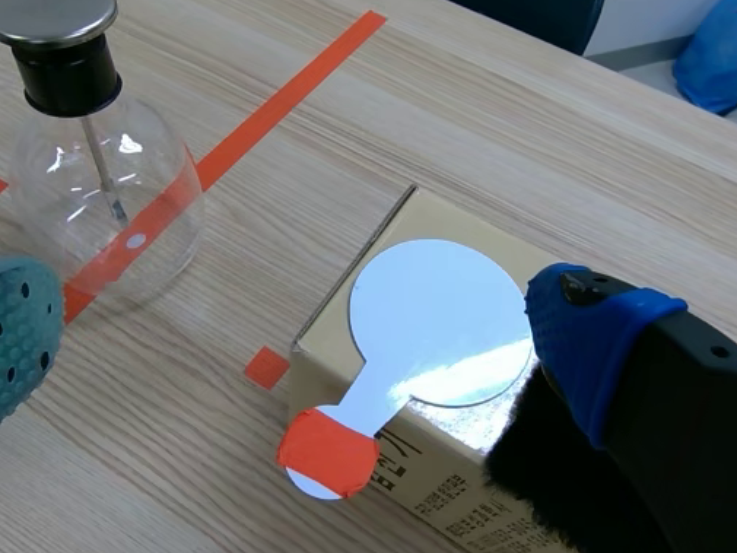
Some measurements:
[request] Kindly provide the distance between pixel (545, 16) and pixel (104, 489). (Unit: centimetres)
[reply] 50.4 centimetres
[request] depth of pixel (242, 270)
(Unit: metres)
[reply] 0.342 metres
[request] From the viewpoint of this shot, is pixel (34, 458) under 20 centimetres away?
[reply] no
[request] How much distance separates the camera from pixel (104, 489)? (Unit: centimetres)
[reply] 26.6 centimetres
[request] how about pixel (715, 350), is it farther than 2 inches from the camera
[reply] yes
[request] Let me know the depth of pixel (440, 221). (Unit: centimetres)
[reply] 24.3 centimetres
